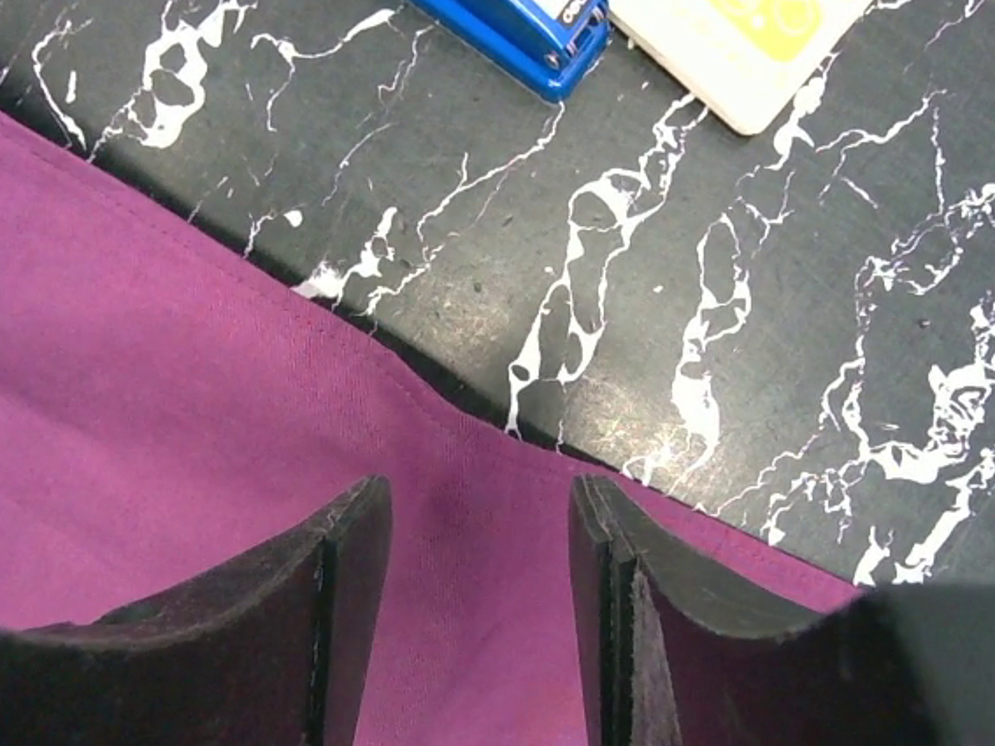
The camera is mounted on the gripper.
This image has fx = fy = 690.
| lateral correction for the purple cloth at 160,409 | left |
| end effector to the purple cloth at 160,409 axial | 0.041 metres |
